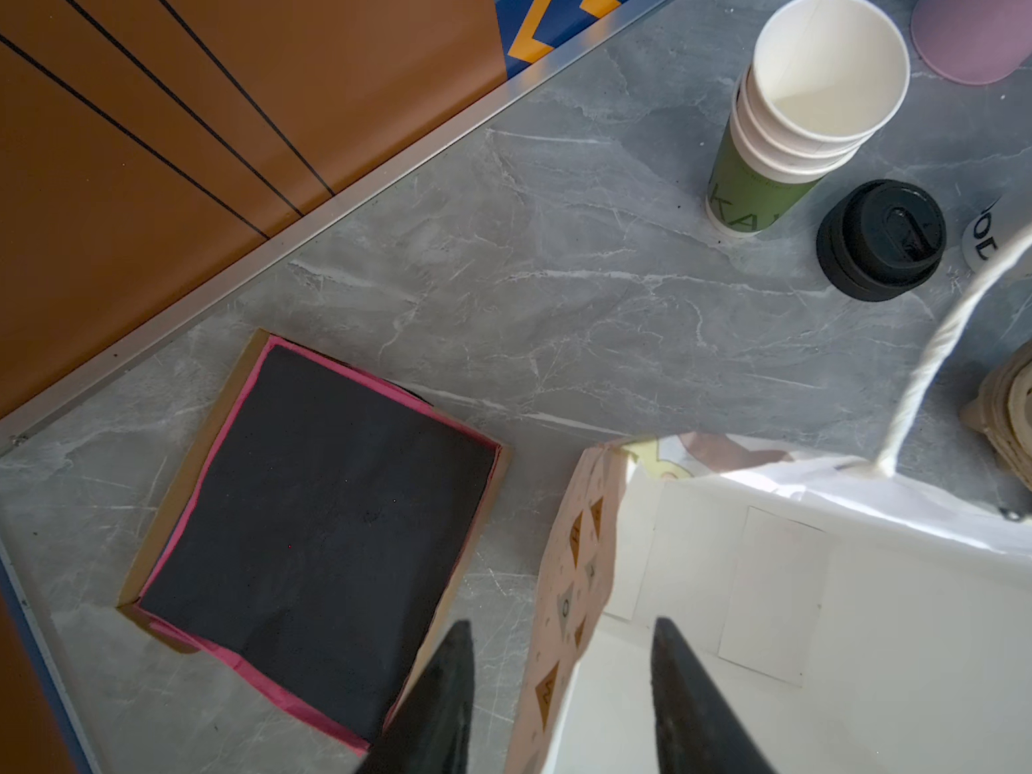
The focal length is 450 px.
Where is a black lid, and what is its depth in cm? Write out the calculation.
Location: (882, 233)
Edges: (844, 198), (920, 283)
Apparent size = sqrt((920 - 844)^2 + (283 - 198)^2) = 114 px
Actual size: about 8.8 cm
Distance = focal length * actual size / apparent size = 450 * 8.8 / 114 = 34.7 cm
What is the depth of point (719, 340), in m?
0.38
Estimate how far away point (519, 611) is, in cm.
35.4
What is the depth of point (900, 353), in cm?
37.6
